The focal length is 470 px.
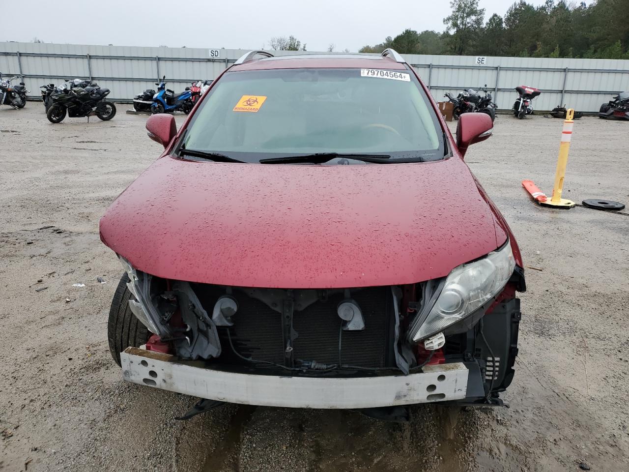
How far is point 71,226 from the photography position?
5094 mm

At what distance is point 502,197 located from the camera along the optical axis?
21.7ft

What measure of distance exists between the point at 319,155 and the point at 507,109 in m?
22.0

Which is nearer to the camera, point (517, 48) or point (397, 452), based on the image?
point (397, 452)

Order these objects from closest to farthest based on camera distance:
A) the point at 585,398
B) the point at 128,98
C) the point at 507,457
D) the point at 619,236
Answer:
the point at 507,457, the point at 585,398, the point at 619,236, the point at 128,98

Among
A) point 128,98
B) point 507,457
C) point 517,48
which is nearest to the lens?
point 507,457

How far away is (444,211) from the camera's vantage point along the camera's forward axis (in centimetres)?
190

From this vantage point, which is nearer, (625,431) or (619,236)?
(625,431)

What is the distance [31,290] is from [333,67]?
2814 mm

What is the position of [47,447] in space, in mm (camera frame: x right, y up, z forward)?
(-1193, -945, 2115)

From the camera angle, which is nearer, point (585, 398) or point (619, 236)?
point (585, 398)

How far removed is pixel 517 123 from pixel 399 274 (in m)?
18.1

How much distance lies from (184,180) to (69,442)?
1302 millimetres

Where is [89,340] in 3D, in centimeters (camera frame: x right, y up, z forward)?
(-142, -66, 298)

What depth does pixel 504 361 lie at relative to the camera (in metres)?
1.96

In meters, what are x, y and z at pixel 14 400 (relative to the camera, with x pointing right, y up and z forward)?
(-1.54, -0.84, 2.42)

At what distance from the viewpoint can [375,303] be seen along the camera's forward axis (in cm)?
177

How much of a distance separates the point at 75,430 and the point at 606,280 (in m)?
3.92

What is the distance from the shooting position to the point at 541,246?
468 centimetres

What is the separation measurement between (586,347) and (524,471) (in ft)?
4.17

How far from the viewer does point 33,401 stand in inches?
95.2

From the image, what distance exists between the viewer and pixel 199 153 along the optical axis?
2.58m

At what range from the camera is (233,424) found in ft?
7.38
